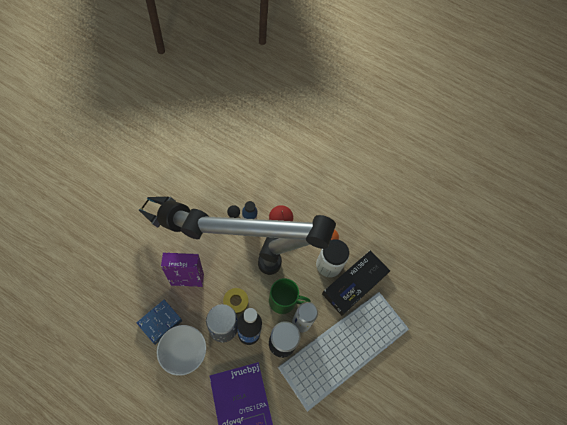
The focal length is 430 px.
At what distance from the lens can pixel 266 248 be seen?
1.113m

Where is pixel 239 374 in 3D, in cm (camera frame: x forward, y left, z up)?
(109.0, 11.1, -41.4)

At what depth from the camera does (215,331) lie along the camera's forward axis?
1.037 metres

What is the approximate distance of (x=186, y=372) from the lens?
3.515ft

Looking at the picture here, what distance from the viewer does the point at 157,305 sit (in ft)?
3.742

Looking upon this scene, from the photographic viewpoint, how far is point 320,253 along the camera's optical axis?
1182 mm

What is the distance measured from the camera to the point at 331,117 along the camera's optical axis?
1.508 meters

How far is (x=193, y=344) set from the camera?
1129mm

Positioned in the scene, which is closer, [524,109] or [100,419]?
[100,419]

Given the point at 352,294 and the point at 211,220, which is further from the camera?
the point at 352,294

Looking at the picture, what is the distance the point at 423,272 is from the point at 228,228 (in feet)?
2.088

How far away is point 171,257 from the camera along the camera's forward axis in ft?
3.478

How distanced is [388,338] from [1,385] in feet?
3.261

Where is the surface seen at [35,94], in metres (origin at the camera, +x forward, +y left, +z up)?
(1.444, 0.839, 0.400)

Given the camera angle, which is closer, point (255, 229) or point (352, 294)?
point (255, 229)

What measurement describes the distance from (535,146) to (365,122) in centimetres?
61.9

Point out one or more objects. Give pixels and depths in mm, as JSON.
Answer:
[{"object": "box", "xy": [183, 269], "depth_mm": 1066}, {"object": "keyboard", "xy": [342, 350], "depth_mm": 1142}, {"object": "bowl", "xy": [181, 350], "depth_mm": 1121}, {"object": "can", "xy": [305, 316], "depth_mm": 1057}]

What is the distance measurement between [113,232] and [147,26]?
2.805 ft
